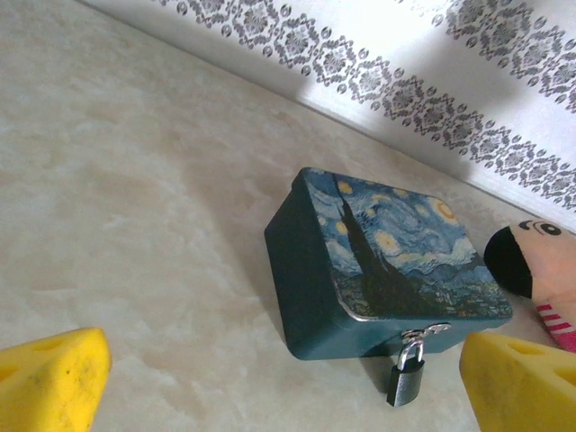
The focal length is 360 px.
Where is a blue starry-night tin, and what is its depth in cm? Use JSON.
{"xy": [396, 261], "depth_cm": 25.4}
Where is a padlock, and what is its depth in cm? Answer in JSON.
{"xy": [407, 373], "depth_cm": 25.4}
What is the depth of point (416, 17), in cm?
44.8
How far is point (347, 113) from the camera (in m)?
0.543
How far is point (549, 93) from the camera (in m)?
0.513
